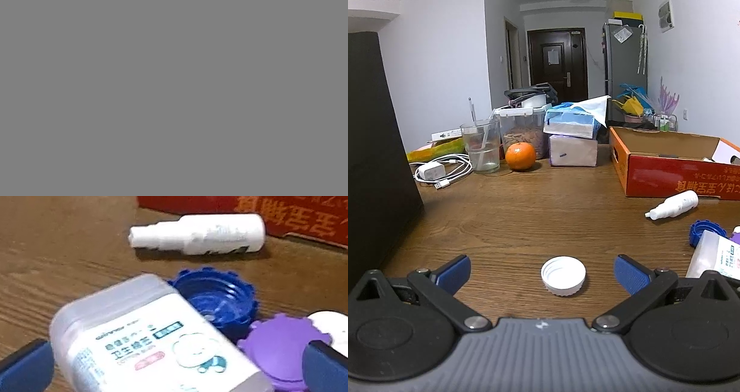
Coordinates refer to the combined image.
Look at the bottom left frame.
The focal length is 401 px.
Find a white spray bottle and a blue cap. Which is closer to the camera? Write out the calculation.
White spray bottle: at (198, 234), depth ~ 28.3 cm
Blue cap: at (217, 297), depth ~ 23.9 cm
Depths: 23.9 < 28.3
Closer: blue cap
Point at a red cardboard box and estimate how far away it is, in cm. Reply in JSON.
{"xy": [313, 206], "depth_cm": 30.8}
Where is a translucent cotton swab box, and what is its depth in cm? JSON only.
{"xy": [158, 367], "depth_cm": 15.2}
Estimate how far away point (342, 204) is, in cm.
30.0
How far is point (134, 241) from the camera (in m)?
0.282
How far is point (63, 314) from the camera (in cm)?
16.9
